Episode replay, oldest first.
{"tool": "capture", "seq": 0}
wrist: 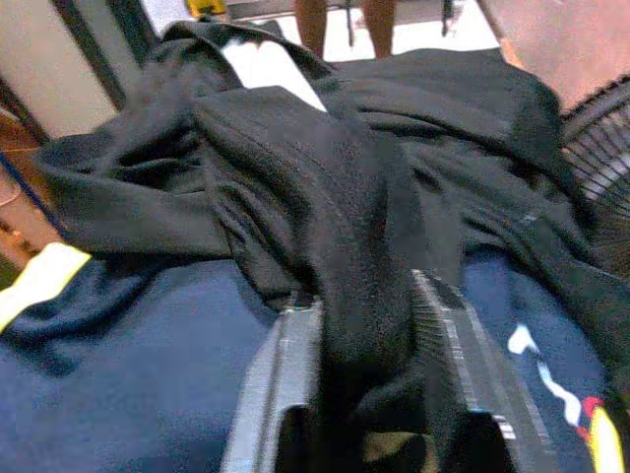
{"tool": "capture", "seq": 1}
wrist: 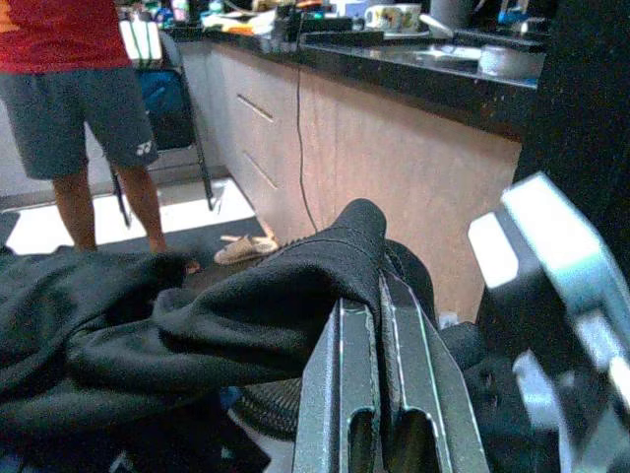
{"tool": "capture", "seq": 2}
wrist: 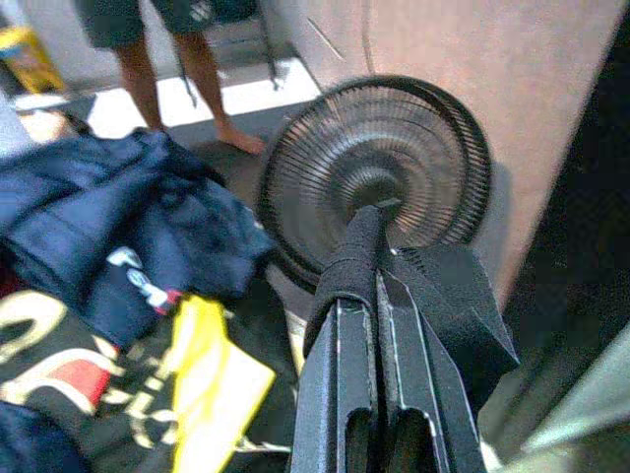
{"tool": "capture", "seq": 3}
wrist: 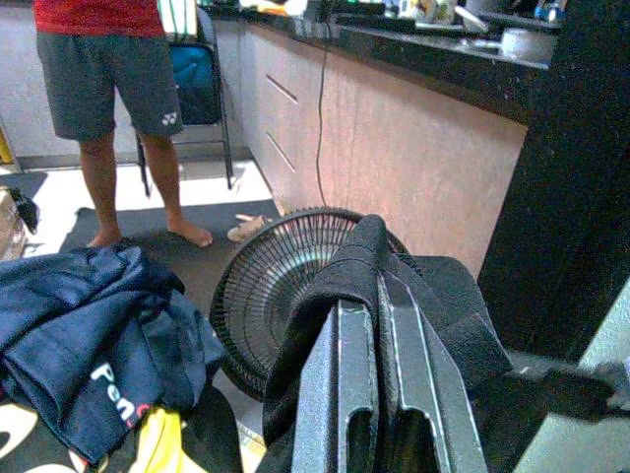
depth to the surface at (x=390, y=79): 75.4 cm
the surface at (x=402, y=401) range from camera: 6.1 cm
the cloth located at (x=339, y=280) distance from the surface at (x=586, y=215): 35.4 cm
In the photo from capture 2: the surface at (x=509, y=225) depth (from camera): 63.4 cm
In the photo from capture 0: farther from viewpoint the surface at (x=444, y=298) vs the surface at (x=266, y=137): The surface at (x=266, y=137)
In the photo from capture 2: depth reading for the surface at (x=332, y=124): 50.8 cm
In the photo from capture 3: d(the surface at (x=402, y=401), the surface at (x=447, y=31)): 126.2 cm
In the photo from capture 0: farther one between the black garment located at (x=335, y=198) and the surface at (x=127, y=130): The surface at (x=127, y=130)
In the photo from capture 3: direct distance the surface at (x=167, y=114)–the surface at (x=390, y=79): 74.7 cm
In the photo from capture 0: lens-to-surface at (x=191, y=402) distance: 10.8 cm
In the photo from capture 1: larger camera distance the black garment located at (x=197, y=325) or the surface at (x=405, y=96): The surface at (x=405, y=96)
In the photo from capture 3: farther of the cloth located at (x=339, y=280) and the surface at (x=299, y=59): The surface at (x=299, y=59)
